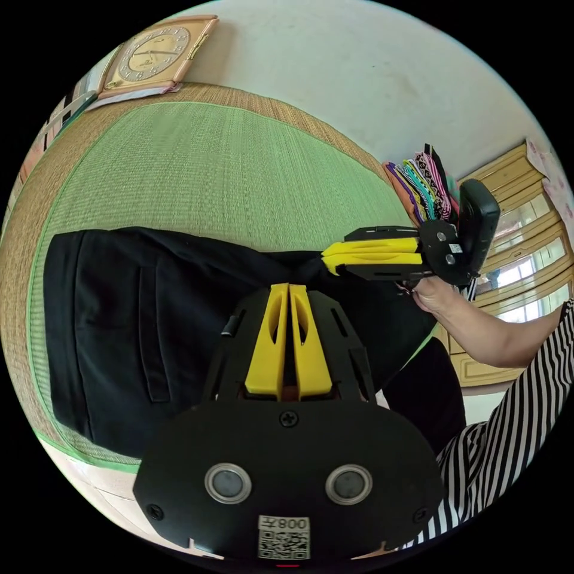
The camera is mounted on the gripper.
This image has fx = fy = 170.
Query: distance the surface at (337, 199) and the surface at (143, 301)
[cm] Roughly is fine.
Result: 42 centimeters
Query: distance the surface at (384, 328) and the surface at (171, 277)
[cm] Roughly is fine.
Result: 37 centimeters
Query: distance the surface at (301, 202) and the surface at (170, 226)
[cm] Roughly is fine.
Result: 23 centimeters
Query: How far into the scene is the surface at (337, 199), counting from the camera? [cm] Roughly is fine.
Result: 37 centimeters
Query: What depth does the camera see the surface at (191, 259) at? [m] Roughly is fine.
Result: 0.16 meters
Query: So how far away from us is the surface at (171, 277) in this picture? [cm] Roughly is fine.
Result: 15 centimeters
